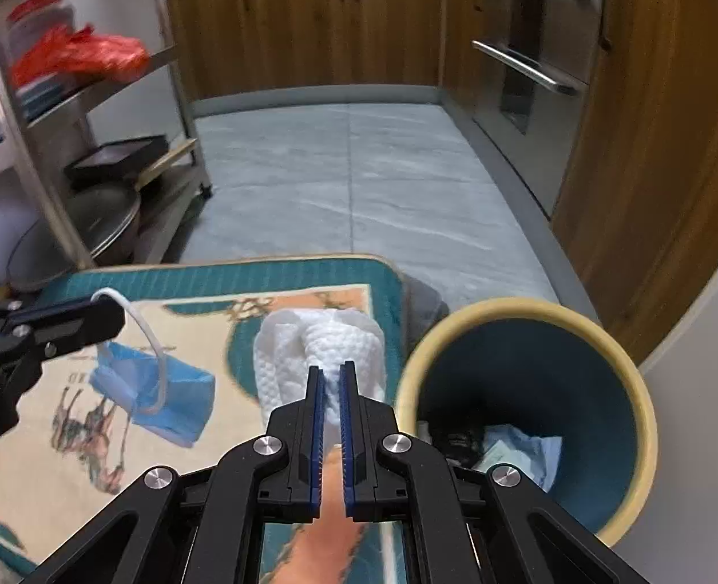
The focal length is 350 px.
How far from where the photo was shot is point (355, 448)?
0.080m

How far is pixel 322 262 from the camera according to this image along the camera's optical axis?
1.323ft

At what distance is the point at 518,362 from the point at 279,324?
0.306 metres

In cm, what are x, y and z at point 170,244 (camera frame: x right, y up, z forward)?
(-47.5, 12.2, 79.7)

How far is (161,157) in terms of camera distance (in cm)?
71.5

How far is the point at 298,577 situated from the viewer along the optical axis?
0.621 feet

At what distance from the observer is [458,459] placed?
1.111 ft

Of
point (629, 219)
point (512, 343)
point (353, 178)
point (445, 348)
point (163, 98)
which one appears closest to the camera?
point (445, 348)

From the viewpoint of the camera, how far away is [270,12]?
110.5 cm

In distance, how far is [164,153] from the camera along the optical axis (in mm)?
726

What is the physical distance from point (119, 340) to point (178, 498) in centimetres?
35.6

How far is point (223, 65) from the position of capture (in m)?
1.268

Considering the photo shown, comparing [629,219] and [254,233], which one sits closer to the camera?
[629,219]

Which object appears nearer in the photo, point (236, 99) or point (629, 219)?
point (629, 219)

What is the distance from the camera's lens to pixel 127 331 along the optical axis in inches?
13.38

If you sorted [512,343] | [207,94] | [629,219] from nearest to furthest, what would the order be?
[512,343], [629,219], [207,94]

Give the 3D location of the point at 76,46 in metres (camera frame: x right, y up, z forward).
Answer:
(-0.434, 0.391, 0.312)

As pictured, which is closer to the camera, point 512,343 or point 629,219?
point 512,343

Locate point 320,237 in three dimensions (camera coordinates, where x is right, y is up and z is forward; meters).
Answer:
(-0.088, 0.125, 0.802)

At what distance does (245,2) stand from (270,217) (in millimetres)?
1074

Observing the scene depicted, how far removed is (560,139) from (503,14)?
1.466ft

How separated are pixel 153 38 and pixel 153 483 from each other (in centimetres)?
157.7

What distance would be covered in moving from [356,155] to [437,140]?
1.085 ft
